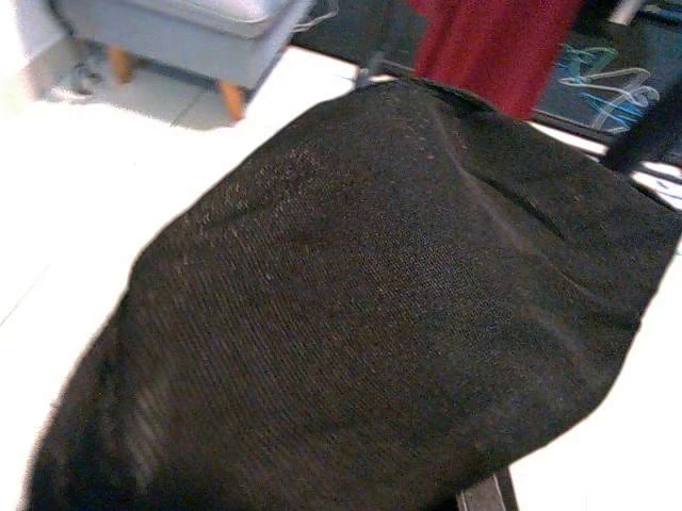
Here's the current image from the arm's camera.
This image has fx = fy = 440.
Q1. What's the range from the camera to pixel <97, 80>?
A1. ~1.109m

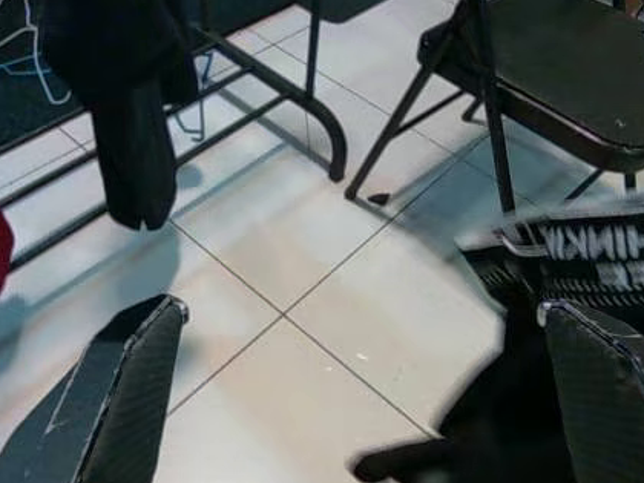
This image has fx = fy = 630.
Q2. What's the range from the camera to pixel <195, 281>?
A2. ~1.002m

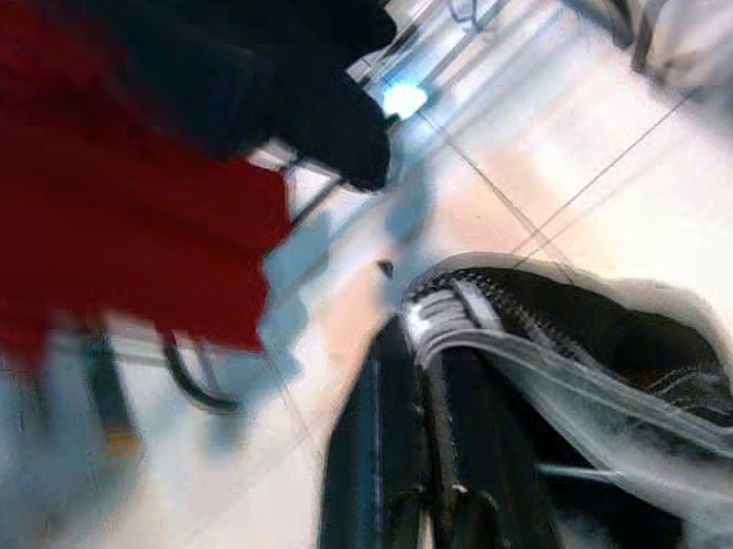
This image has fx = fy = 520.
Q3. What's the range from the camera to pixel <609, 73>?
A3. ~0.787m

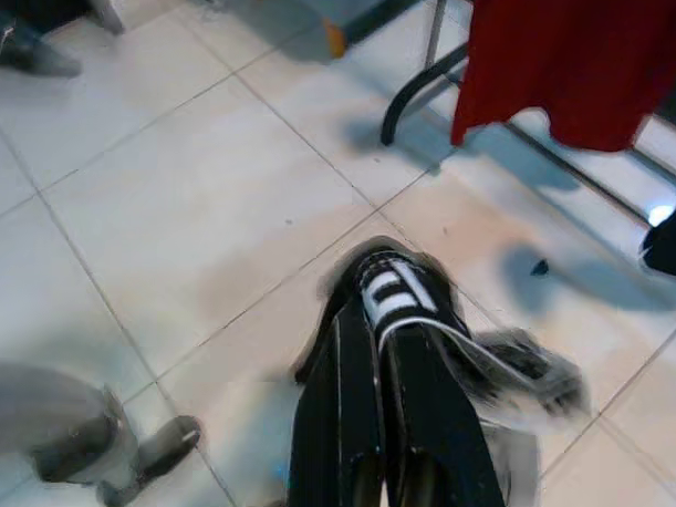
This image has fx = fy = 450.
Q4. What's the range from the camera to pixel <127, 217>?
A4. ~0.936m

